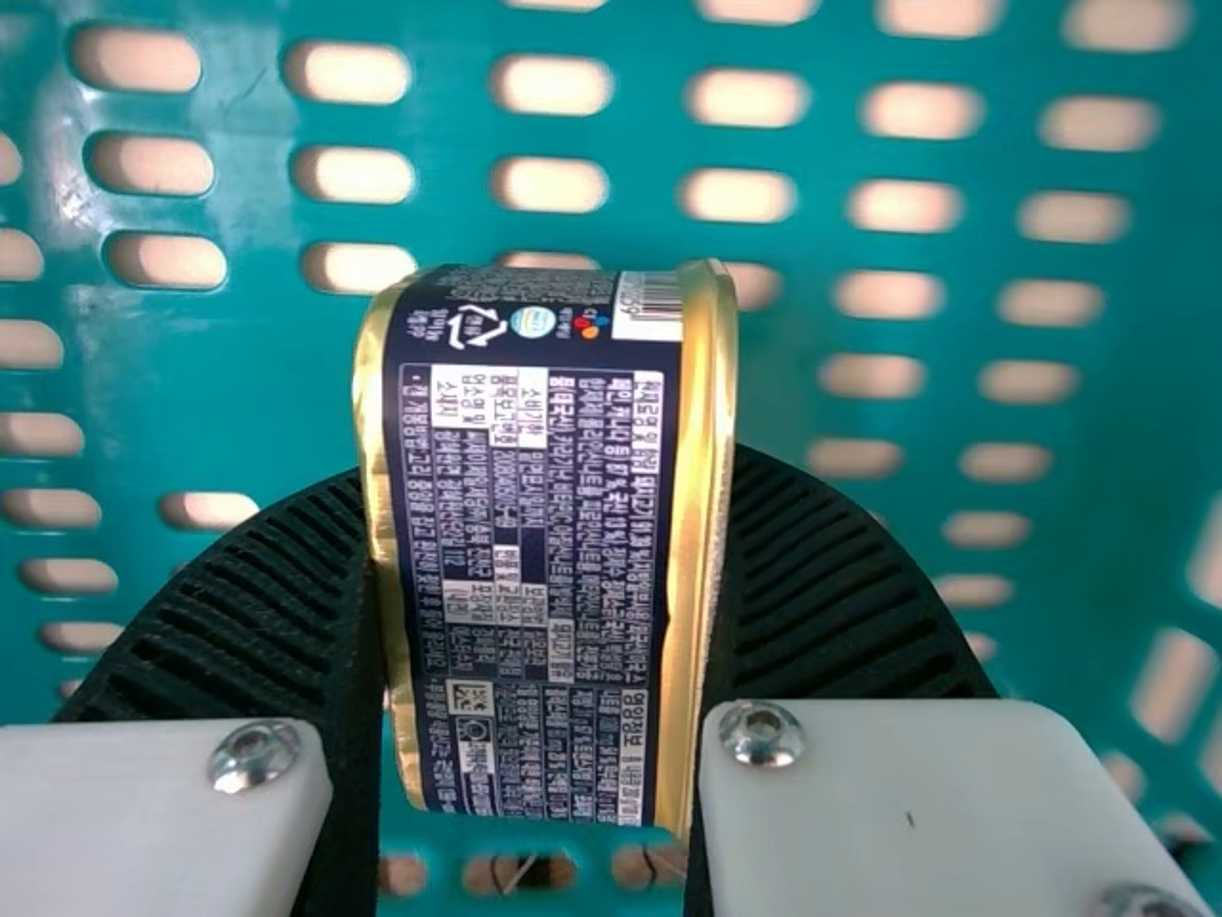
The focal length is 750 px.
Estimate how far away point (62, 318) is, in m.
0.15
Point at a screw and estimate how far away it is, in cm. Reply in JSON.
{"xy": [256, 753], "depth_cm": 6.5}
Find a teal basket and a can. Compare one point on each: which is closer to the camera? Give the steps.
Teal basket: pixel (961, 214), depth ≈ 15.8 cm
Can: pixel (545, 411), depth ≈ 9.3 cm
Comparison: 9.3 < 15.8
Answer: can
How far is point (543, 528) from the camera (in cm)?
9.8
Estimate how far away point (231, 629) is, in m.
0.09
